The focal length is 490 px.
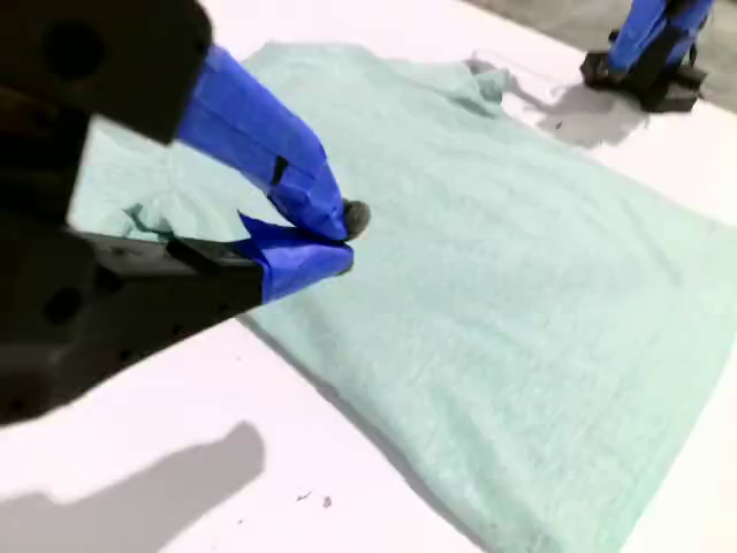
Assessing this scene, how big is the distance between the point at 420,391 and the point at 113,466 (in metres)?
0.10

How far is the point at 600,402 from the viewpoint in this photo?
0.639ft

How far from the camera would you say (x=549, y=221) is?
0.916ft

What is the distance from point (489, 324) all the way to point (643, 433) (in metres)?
0.07

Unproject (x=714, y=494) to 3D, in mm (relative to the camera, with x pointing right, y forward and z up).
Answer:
(112, 178, -88)

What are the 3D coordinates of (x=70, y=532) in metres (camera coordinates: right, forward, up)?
(-0.082, 0.129, -0.074)

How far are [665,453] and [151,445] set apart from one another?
17.5 cm

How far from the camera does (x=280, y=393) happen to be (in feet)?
0.55

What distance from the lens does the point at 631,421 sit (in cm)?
19.2

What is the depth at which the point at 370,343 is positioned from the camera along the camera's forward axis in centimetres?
19.0

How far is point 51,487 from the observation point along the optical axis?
135 millimetres

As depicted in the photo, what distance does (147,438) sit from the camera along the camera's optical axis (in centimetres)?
14.9

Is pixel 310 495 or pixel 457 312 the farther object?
pixel 457 312

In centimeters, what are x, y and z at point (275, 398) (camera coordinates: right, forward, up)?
(-4.0, 16.7, -4.9)

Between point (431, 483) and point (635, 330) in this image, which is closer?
point (431, 483)

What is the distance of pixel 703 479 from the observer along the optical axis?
0.18 m

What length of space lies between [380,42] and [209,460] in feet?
1.24

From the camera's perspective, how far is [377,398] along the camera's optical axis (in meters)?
0.17

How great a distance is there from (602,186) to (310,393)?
247 mm
